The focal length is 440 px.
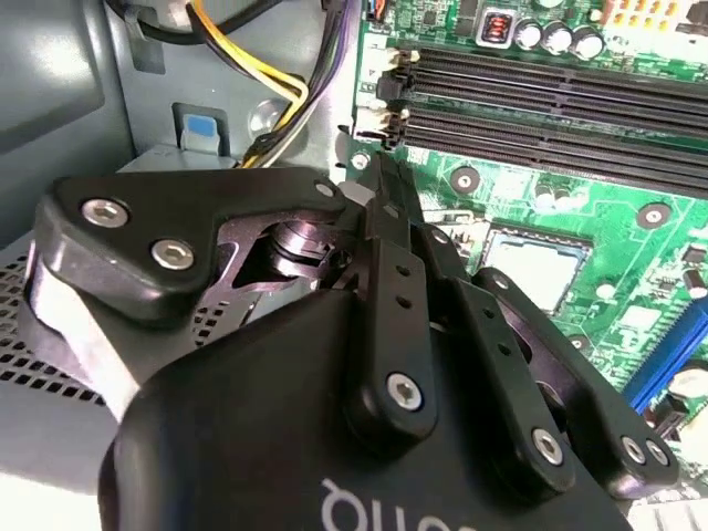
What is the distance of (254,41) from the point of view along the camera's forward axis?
0.571ft

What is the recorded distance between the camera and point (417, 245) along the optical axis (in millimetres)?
131

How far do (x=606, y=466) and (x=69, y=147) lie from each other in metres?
0.21

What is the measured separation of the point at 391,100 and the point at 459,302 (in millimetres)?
88

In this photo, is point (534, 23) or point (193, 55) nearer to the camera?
point (534, 23)

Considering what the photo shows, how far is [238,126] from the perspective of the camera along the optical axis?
0.20 metres

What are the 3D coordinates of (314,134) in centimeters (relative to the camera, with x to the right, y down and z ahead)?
(-1.6, -5.6, 19.1)

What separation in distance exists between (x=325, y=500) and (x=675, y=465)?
82 mm

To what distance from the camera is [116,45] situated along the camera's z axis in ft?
0.61

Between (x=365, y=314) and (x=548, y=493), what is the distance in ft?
0.14

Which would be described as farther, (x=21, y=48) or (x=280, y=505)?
(x=21, y=48)

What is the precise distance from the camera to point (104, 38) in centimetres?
18.1

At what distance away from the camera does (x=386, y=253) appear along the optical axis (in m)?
0.10

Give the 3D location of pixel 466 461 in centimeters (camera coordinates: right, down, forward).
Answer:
(1.9, 3.2, 7.1)

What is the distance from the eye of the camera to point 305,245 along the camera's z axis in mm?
119

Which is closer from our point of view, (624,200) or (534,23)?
(534,23)

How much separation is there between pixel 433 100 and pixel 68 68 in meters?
0.14

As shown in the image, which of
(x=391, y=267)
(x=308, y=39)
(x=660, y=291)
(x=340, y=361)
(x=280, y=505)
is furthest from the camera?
(x=660, y=291)

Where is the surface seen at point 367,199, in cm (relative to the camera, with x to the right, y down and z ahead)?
(0.5, -2.0, 13.9)

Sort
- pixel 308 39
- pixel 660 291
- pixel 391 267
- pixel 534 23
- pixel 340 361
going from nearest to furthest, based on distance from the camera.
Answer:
pixel 340 361, pixel 391 267, pixel 534 23, pixel 308 39, pixel 660 291

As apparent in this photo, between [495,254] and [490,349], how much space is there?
11.2 centimetres

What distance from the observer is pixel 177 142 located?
0.679 ft

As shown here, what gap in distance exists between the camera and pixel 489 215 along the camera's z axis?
0.19 m
